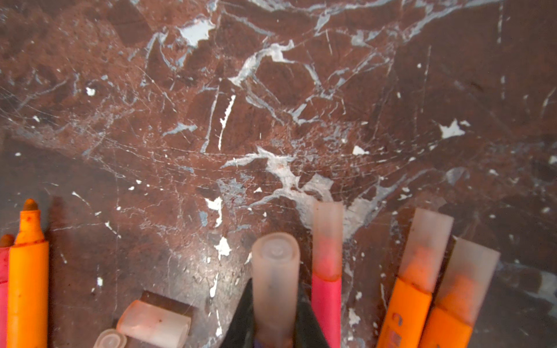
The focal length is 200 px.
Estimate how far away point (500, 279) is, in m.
0.103
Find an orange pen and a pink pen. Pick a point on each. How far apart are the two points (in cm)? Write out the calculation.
Orange pen: pixel (432, 225), depth ≈ 9.7 cm
Pink pen: pixel (322, 247), depth ≈ 10.2 cm
Gap in the image plane ≈ 5.5 cm
Depth gap = 10.2 - 9.7 = 0.5 cm
Straight-line distance = √(gap in the image plane² + depth gap²) = √(5.5² + 0.5²) = 5.5 cm
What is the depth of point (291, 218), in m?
0.113
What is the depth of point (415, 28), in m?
0.109
